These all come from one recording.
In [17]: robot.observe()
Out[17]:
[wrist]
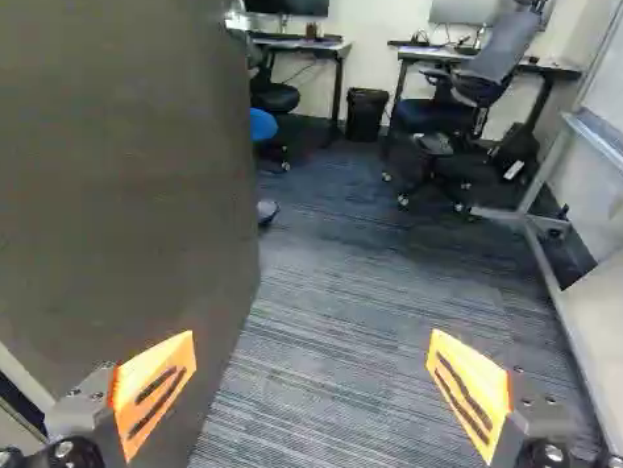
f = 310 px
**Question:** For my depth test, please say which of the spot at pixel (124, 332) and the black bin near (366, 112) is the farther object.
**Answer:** The black bin near (366, 112) is more distant.

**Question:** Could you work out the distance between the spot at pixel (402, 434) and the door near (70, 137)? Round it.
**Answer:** Straight line: 1.1 m.

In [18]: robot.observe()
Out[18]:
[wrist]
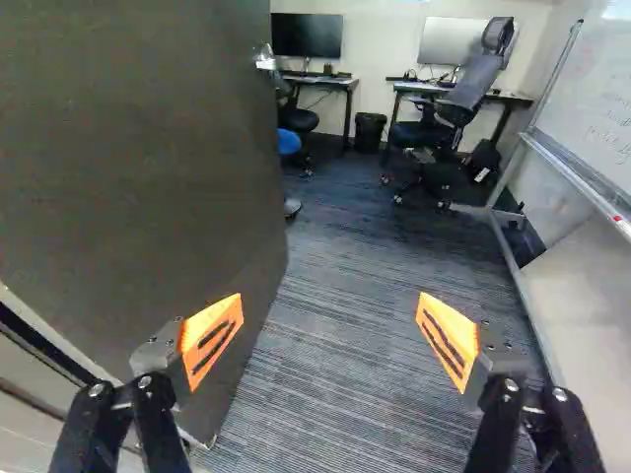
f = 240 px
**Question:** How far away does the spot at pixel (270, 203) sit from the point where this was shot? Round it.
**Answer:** That's 1.0 m.

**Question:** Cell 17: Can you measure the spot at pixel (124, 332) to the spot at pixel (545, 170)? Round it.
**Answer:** About 2.1 m, straight-line.

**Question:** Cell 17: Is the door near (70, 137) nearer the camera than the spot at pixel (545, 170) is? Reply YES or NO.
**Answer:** YES.

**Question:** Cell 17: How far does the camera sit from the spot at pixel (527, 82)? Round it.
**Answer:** Roughly 2.7 m from the viewpoint.

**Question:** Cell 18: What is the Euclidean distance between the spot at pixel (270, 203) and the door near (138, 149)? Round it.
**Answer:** Best guess: 0.6 m.

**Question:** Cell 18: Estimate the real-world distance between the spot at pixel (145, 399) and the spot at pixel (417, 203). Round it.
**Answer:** approx 2.2 m

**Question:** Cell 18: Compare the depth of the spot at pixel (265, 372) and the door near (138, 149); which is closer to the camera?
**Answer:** Pretty sure it's the door near (138, 149).

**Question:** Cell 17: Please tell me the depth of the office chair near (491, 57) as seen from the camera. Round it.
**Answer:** I'd estimate 1.9 m.

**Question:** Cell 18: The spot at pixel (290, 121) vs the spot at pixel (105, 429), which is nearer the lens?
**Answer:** The nearer one is the spot at pixel (105, 429).

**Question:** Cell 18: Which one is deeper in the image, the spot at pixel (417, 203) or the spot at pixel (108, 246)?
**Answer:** It's the spot at pixel (417, 203).

